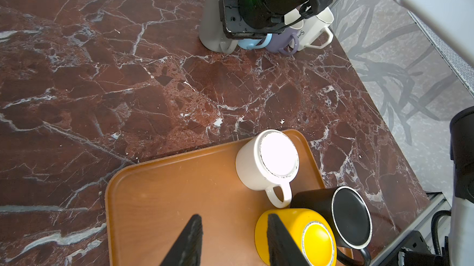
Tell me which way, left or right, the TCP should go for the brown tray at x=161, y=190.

Confirmed: left.

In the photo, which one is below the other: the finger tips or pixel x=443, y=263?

Pixel x=443, y=263 appears below the finger tips in the photo.

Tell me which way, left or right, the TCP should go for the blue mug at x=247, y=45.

Confirmed: right.

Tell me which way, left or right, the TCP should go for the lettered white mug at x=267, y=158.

Confirmed: right.

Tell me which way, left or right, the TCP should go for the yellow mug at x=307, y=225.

Confirmed: right.

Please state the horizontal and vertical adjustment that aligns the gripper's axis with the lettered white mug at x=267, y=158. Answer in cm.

You'd move 5.1 centimetres right and 8.3 centimetres down.

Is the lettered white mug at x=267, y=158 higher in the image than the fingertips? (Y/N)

Y.

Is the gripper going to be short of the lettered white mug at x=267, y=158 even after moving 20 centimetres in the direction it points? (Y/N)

N.

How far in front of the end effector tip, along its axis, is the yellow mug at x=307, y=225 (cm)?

Roughly 9.3 centimetres.

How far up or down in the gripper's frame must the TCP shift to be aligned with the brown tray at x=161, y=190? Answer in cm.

You'd move 12.6 centimetres down.

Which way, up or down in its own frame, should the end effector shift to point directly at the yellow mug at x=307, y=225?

Move the gripper down.

